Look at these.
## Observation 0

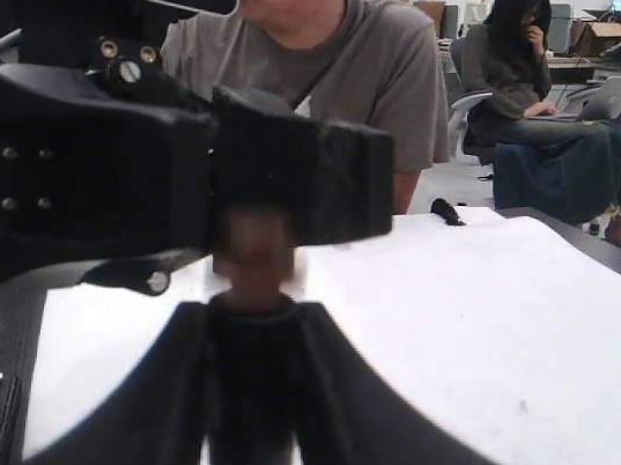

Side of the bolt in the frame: left.
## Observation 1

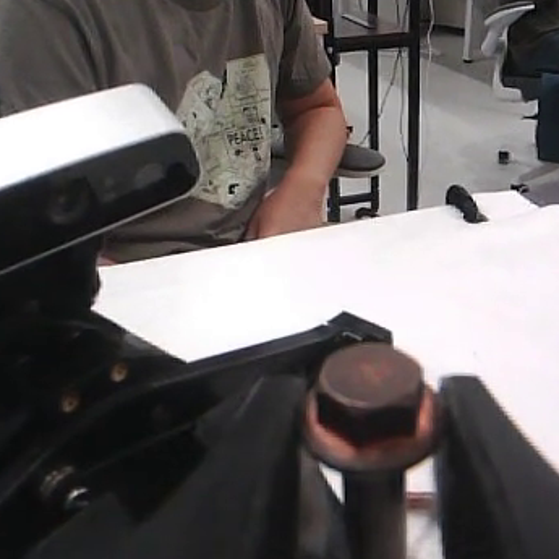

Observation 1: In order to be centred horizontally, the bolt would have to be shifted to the left.
